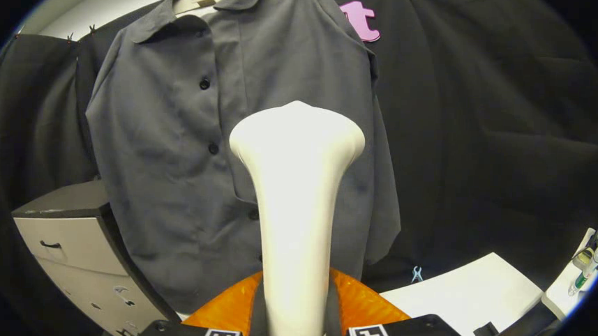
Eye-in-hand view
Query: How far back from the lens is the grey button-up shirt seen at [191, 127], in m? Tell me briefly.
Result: Close to 0.28 m.
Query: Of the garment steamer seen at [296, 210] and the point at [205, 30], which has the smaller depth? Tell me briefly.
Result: The garment steamer seen at [296, 210].
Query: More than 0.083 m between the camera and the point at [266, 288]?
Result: Yes
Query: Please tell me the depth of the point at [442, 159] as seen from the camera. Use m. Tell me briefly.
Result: Somewhere near 0.96 m.
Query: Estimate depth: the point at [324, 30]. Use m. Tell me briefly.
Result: Around 0.27 m.
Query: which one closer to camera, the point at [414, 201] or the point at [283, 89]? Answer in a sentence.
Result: Pretty sure it's the point at [283, 89].
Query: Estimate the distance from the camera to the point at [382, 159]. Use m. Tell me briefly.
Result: Roughly 0.32 m.
